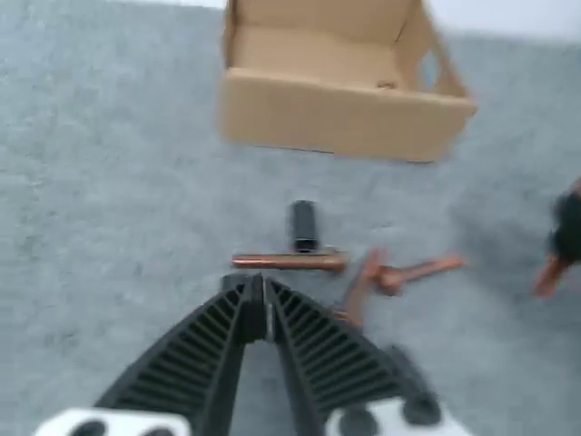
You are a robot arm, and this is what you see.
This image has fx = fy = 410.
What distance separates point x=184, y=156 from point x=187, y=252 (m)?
0.059 meters

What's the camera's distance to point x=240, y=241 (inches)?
9.0 inches

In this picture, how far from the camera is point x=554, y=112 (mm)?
369 millimeters

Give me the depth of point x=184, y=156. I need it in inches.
9.5 inches

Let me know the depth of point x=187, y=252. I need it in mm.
217 millimeters

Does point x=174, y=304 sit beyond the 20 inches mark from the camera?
no

